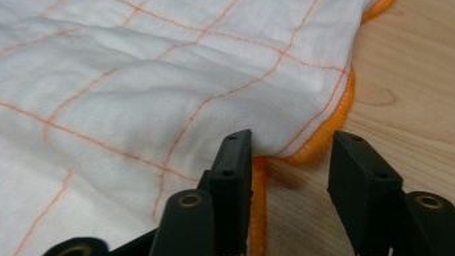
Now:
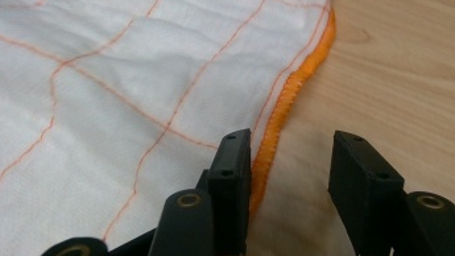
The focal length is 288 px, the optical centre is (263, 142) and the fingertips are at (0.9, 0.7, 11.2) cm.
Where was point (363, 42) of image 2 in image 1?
[388, 105]
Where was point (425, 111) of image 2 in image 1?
out of view
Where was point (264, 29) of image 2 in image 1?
[278, 88]
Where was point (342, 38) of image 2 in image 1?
[363, 100]
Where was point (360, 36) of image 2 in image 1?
[385, 97]
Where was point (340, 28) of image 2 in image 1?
[362, 88]
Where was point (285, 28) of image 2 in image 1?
[301, 89]
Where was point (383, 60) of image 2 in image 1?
[410, 126]
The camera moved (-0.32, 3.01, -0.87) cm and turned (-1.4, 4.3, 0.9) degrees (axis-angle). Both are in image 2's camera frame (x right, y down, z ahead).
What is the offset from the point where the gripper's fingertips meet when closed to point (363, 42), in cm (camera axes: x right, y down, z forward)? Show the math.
In image 1: (388, 105)
Lens distortion: small
With the camera's turn undone = (388, 105) rotated by (1.4, -4.3, -0.9) degrees = (363, 97)
Parallax in y = 97 - 42 = 55 px
Pixels from centre = 97 - 142 = -45 px
Depth = (focal length * move down - pixels from centre * move ahead) / parallax = (288 * 3.01 - (-45) * (-0.87)) / 55 = (866.88 - 39.15) / 55 = 827.73 / 55 = 15.0 cm
Right of the camera = (x - centre x) * depth / focal length = (363 - 263) * 15.0 / 288 = 5.2 cm
Down from the camera = (y - centre y) * depth / focal length = (42 - 142) * 15.0 / 288 = -5.2 cm
From the fingertips = (right, down, depth) - fingertips = (5.2, -5.2, 15.0) - (0.9, 0.7, 11.2) = (4.3, -5.9, 3.8) cm
Between the fingers? no
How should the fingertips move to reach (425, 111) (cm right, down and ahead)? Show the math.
In image 1: out of view, so can't triangulate
Estimated depth: about 13.3 cm
Right of the camera = (x - centre x) * depth / focal length = (425 - 263) * 13.3 / 288 = 7.5 cm
Down from the camera = (y - centre y) * depth / focal length = (111 - 142) * 13.3 / 288 = -1.4 cm
From the fingertips = (right, down, depth) - fingertips = (7.5, -1.4, 13.3) - (0.9, 0.7, 11.2) = (6.6, -2.1, 2.1) cm
Between the fingers? no
